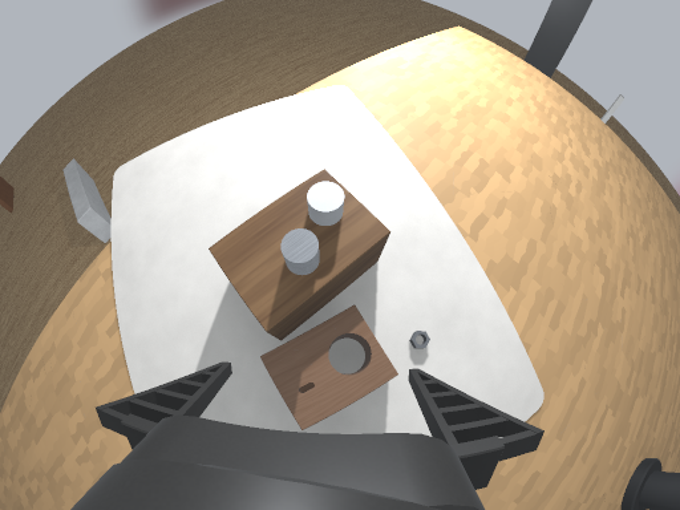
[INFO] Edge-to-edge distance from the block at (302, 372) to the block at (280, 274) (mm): 7 millimeters
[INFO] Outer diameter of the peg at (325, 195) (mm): 23 millimeters
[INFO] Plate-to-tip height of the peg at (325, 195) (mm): 17 millimeters
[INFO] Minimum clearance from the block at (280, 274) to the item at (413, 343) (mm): 61 millimeters
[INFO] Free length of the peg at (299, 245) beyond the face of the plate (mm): 20 millimeters
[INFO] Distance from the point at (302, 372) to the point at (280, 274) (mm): 62 millimeters
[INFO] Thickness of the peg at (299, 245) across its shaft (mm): 21 millimeters
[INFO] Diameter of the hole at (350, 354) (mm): 27 millimeters
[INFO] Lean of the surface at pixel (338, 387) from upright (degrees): 90 deg
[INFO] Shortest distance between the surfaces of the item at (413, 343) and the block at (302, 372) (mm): 27 millimeters
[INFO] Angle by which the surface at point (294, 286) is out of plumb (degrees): 90 deg
